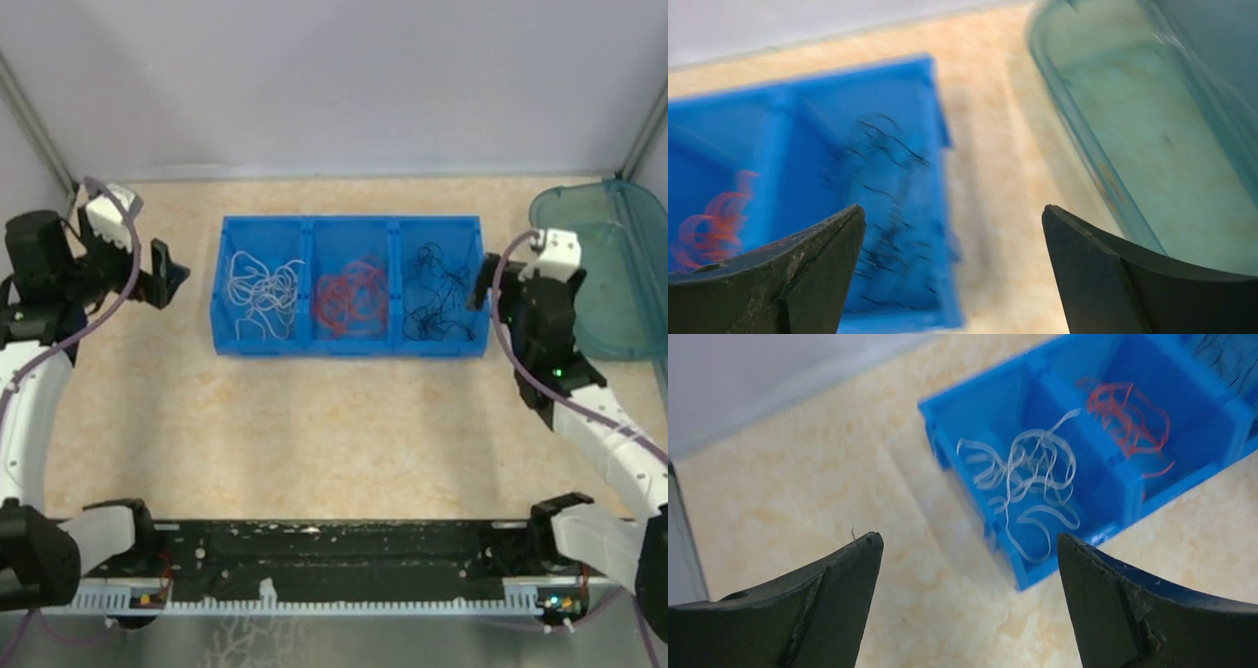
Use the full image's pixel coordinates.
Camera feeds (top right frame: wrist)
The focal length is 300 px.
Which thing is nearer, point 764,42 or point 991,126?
point 991,126

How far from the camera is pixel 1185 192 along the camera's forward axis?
12.27 inches

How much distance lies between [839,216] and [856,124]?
0.25 m

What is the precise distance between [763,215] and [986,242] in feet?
0.67

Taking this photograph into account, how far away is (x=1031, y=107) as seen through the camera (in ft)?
1.26

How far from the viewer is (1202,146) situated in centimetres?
33.1

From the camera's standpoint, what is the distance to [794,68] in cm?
47.1

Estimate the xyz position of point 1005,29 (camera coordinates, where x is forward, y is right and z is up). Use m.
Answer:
(0.451, 0.063, 0.210)

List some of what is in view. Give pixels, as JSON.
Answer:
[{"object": "black cables", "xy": [884, 174]}]

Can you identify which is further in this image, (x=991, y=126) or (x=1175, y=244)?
(x=991, y=126)

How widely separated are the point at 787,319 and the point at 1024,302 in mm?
248

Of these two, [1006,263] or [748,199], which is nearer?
[748,199]

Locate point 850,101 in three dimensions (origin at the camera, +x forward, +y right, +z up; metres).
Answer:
(0.317, -0.120, 0.071)

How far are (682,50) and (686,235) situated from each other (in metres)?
0.39

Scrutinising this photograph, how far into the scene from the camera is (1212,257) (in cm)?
28.2

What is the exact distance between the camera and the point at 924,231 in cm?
32.7

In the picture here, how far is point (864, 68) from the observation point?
29.4 centimetres

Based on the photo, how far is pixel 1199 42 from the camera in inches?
14.60
